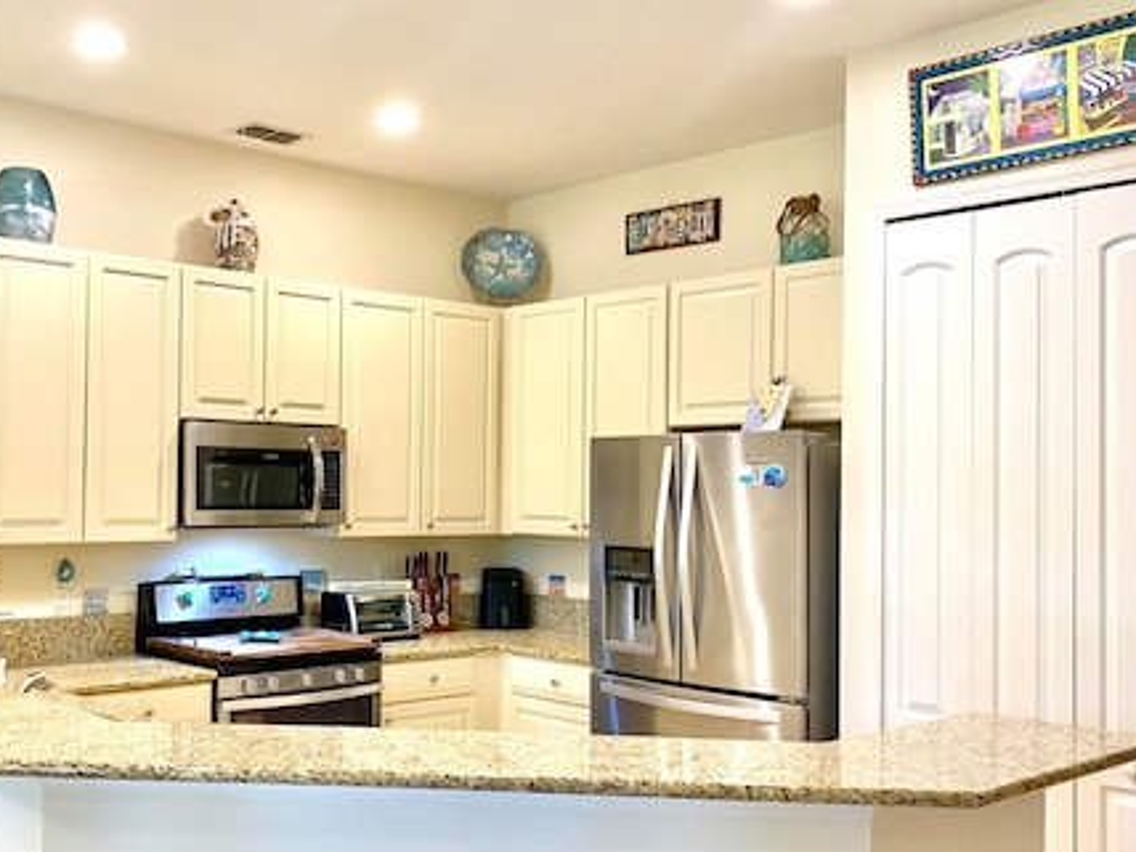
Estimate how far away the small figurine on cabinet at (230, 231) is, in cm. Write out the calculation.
Edge pixels: (231, 199), (242, 271)
True span ≈ 28.0 cm
Apparent span = √((242 - 231)² + (271 - 199)²) = 73 px
Focal length ≈ 1190 px
Depth = focal length × true span / apparent span = 1190 × 28.0 / 73 = 456.4 cm
